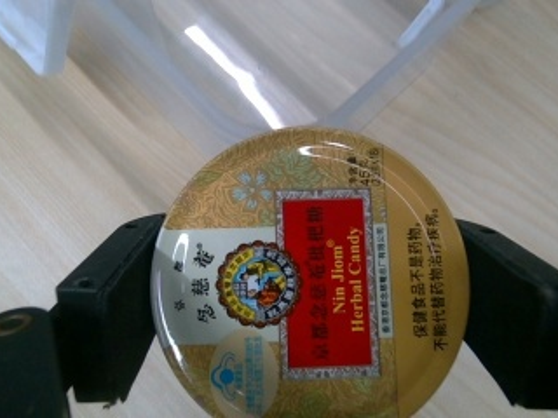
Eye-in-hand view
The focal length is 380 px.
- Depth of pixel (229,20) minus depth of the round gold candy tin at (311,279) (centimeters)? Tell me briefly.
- 18.6 centimetres behind.
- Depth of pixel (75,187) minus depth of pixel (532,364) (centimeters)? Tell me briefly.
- 16.0 centimetres behind.
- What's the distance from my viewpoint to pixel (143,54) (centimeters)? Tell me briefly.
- Roughly 24.8 centimetres from the viewpoint.
